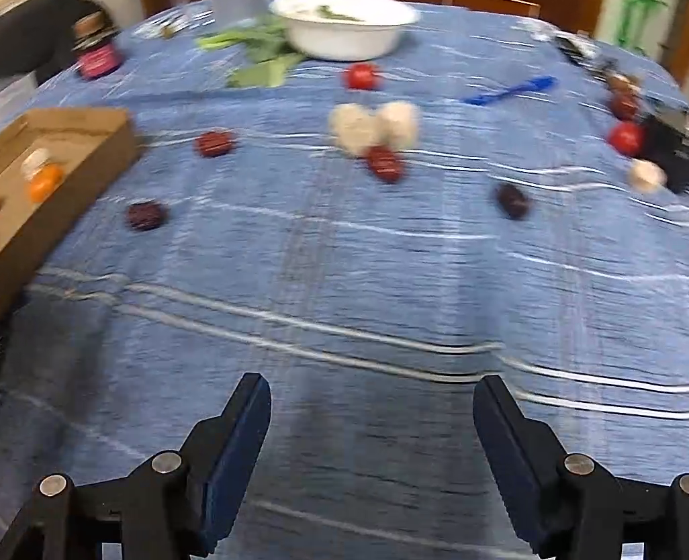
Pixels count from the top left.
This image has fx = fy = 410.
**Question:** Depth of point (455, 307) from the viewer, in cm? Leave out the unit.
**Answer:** 20.0

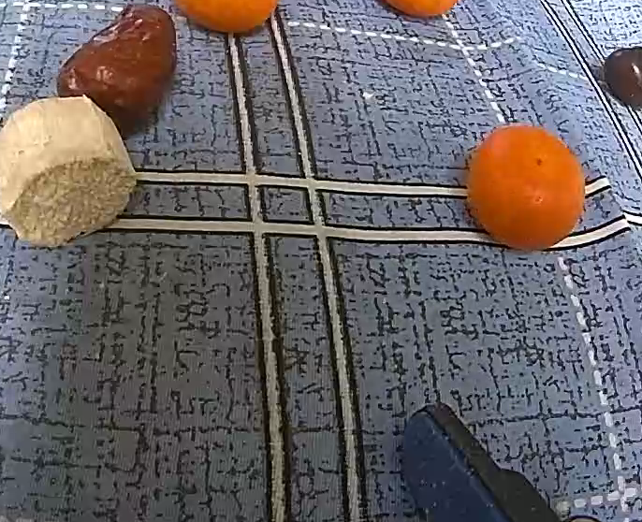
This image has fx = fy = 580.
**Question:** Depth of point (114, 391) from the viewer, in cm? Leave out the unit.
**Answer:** 11.0

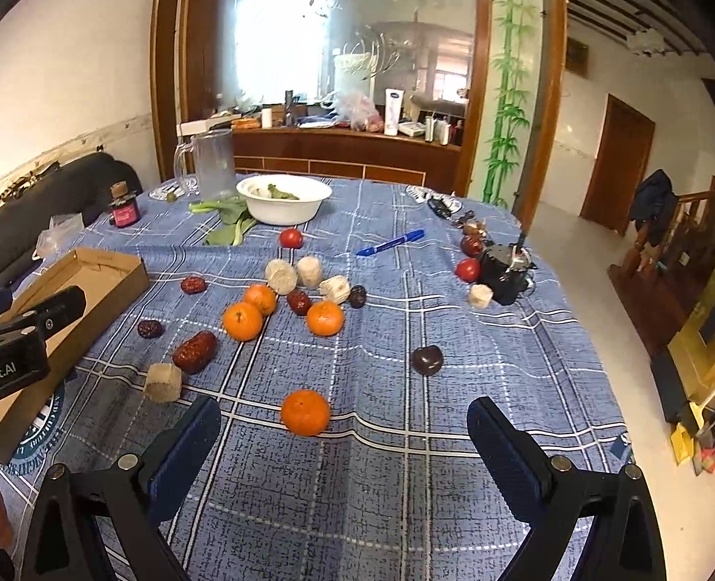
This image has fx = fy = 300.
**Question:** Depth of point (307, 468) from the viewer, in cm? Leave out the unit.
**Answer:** 17.2

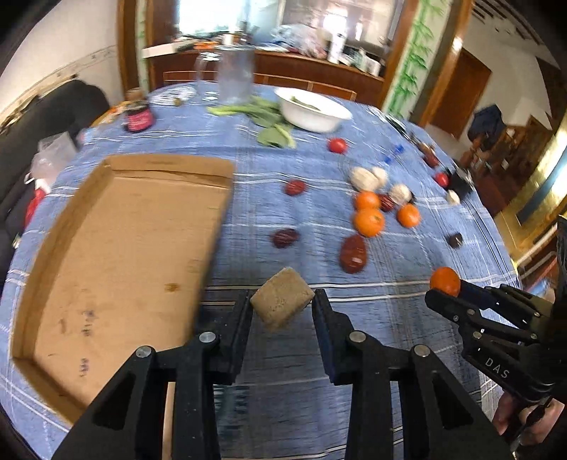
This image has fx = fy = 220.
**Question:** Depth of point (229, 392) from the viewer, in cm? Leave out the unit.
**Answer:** 13.4

